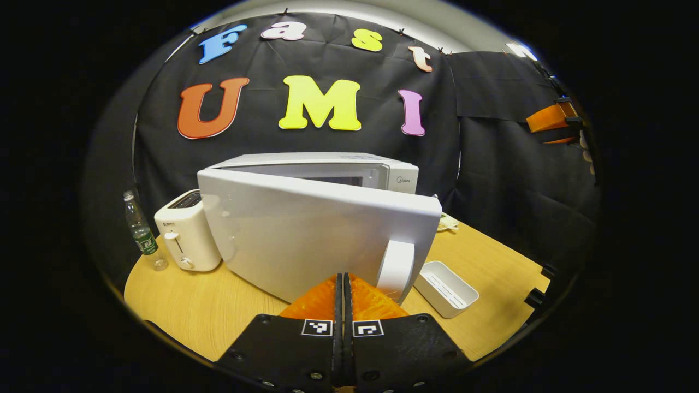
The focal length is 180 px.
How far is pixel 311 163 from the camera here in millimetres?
274

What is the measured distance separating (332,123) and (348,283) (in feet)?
2.24

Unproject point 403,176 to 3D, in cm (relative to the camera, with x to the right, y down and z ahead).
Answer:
(10.3, -4.9, 31.2)

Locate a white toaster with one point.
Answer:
[185,229]

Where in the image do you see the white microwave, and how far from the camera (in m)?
(349, 166), 0.301 m

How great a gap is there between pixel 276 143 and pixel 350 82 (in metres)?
0.45

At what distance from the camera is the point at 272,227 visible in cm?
16.2

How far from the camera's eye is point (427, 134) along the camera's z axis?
32.10 inches

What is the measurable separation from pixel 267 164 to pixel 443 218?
601 millimetres

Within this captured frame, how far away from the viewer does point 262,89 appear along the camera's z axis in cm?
48.8

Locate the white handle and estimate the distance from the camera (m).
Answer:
(396, 270), 0.112 m

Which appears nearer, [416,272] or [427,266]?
[416,272]

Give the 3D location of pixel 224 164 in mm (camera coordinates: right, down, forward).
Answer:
(-222, -72, 252)

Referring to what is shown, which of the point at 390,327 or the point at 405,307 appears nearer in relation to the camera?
the point at 390,327

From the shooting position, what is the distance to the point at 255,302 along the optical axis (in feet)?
0.74

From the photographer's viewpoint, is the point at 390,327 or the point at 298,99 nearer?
the point at 390,327

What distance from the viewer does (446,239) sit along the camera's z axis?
0.46 m

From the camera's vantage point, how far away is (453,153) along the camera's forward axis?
3.000ft

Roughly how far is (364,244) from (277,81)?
737mm

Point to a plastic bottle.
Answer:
(142,232)

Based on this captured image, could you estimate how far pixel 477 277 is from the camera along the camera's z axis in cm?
29.1
